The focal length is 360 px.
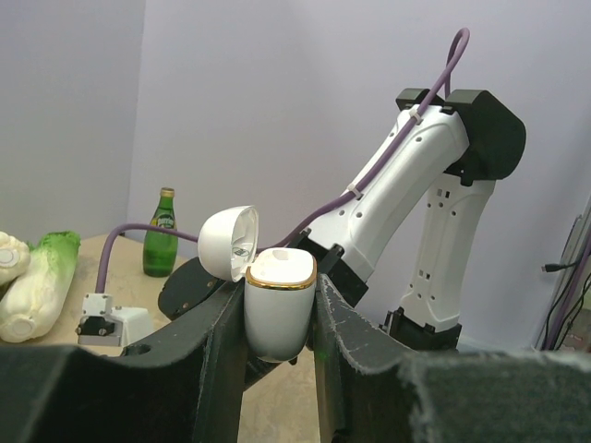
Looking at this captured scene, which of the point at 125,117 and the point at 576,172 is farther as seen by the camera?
the point at 125,117

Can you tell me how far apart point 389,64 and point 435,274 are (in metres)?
0.472

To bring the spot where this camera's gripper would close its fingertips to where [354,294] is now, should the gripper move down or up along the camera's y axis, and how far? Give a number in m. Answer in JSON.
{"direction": "down", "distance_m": 0.039}

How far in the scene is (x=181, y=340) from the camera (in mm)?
81

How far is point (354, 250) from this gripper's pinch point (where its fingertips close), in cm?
17.4

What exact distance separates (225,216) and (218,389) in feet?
0.191

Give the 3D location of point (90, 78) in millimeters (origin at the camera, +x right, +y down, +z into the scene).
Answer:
(-451, -312, 763)

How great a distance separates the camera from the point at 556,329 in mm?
687

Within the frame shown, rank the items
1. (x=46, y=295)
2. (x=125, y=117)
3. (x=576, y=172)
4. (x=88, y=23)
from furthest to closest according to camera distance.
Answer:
(x=125, y=117) > (x=88, y=23) > (x=576, y=172) > (x=46, y=295)

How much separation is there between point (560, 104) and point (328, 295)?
0.735 metres

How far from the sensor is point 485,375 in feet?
0.105

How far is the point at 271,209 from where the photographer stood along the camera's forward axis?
84.7 centimetres

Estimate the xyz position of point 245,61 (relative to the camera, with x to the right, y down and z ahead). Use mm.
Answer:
(-126, -366, 803)

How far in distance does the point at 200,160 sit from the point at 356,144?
1.259 feet

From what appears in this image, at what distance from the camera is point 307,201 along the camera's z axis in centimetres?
81.7

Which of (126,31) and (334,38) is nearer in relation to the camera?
(334,38)

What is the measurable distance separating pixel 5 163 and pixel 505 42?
0.936 meters

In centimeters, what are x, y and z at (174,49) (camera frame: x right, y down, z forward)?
(-30.4, -41.8, 85.2)

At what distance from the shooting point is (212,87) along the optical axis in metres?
0.839

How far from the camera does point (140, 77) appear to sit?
894 millimetres

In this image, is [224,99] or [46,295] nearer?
[46,295]

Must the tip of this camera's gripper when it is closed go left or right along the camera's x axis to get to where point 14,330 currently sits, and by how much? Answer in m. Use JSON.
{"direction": "left", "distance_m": 0.363}

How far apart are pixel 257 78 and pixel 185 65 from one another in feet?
0.628

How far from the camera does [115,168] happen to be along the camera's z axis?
898 mm

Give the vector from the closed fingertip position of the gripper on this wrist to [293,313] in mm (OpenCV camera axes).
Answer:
(6, 4, -32)

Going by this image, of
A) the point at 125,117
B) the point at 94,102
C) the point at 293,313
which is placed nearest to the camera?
the point at 293,313

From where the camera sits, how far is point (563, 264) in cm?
67.0
